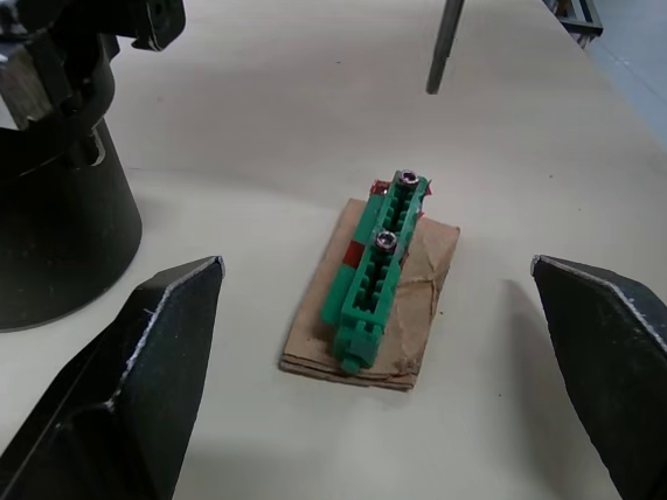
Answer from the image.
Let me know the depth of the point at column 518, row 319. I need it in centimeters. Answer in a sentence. The range from the camera to the point at column 518, row 319 is 10.2 cm.
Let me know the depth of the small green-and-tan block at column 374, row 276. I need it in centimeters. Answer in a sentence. The range from the camera to the small green-and-tan block at column 374, row 276 is 9.5 cm.
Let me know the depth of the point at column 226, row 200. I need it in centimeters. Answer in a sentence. The range from the camera to the point at column 226, row 200 is 12.2 cm.
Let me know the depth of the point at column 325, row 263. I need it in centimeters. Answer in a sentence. The range from the camera to the point at column 325, row 263 is 10.9 cm.
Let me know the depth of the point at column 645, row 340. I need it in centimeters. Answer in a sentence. The range from the camera to the point at column 645, row 340 is 6.4 cm.
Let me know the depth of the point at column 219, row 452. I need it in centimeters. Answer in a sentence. The range from the camera to the point at column 219, row 452 is 8.0 cm.
